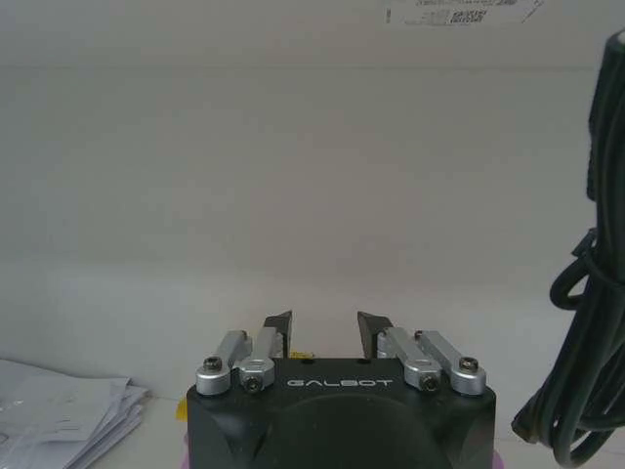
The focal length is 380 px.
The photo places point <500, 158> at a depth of 348 mm.
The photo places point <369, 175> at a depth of 368 mm.
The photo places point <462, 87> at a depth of 342 mm.
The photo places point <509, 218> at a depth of 356 mm.
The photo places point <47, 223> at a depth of 422 mm.
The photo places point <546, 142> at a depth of 335 mm.
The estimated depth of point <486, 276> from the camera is 368 mm.
